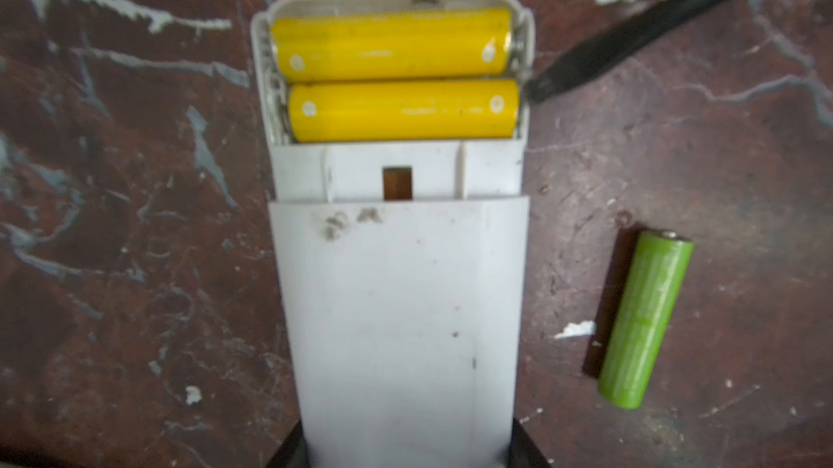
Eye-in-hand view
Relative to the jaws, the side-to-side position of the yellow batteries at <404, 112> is 0.1 centimeters left.
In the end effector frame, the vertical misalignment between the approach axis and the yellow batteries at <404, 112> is 8.4 centimeters up.
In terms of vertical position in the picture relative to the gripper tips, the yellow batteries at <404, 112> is further up.
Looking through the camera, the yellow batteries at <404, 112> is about 6.1 centimeters away.
